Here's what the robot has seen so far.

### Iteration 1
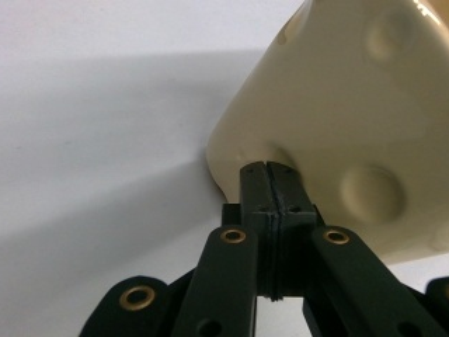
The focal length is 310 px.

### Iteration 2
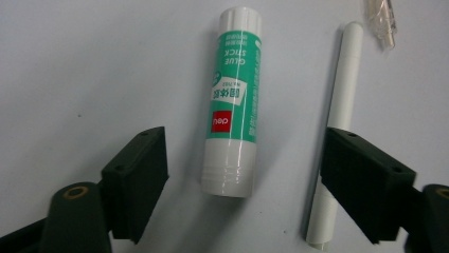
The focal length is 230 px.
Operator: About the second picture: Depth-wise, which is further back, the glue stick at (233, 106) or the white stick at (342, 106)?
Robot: the white stick
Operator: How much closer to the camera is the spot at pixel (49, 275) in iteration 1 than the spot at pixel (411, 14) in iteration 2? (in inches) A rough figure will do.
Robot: 3 inches

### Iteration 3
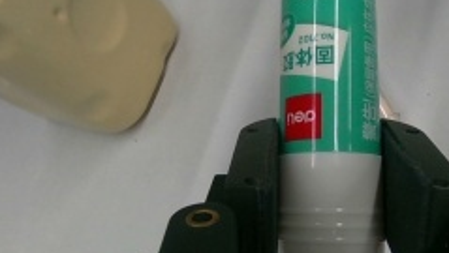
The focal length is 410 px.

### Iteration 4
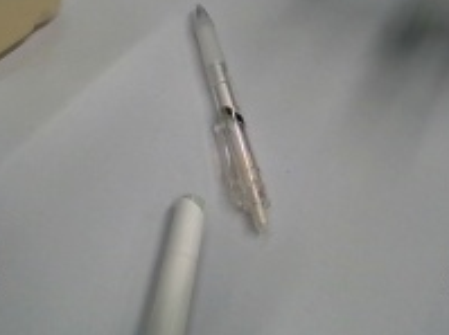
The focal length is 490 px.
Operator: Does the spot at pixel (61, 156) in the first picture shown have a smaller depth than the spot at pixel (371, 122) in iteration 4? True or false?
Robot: true

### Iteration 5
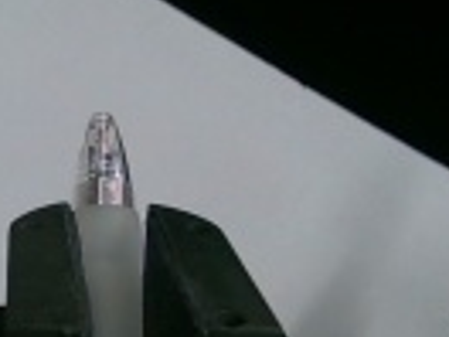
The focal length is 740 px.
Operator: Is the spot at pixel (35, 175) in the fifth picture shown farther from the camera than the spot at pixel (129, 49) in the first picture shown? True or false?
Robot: true
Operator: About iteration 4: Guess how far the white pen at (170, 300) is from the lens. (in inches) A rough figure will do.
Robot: 7 inches
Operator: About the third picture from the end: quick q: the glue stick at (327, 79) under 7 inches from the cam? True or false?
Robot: true
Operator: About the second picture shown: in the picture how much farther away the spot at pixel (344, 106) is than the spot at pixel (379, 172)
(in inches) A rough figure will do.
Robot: 3 inches
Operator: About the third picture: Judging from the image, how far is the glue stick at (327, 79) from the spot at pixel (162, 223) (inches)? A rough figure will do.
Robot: 6 inches
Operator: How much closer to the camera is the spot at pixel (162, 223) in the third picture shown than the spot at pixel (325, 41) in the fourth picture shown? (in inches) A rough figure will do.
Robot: 4 inches
